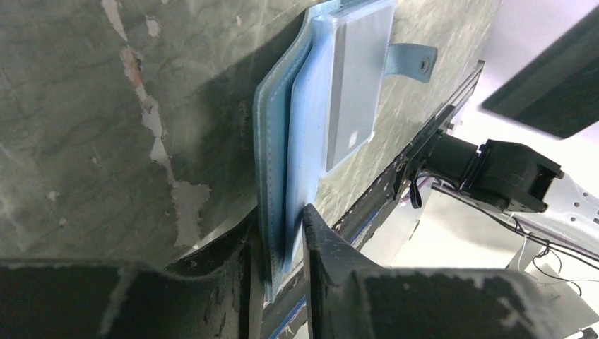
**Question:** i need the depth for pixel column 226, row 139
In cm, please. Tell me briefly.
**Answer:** Approximately 12.3 centimeters.

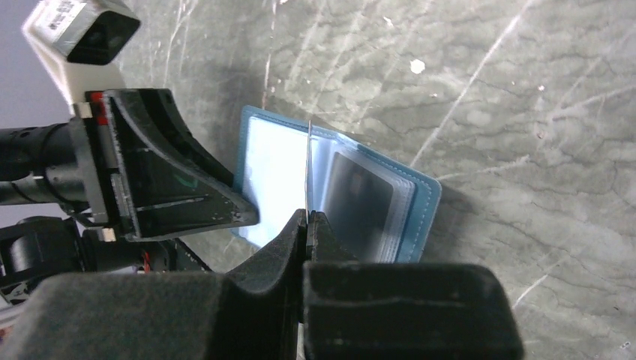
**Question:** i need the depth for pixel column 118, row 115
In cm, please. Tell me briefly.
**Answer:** Approximately 20.0 centimeters.

